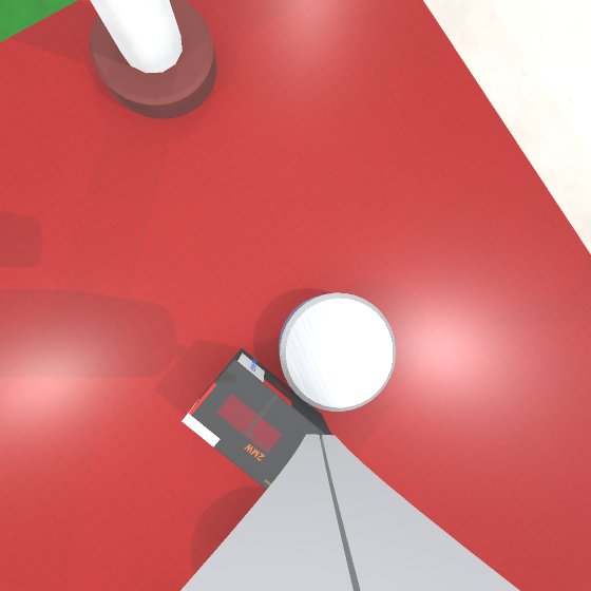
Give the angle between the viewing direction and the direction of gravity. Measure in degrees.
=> 5
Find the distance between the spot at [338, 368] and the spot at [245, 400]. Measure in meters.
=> 0.067
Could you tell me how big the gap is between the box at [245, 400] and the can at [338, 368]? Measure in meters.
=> 0.004
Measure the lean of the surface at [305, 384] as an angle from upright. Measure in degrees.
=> 90
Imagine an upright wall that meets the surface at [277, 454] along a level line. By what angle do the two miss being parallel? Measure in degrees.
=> 90
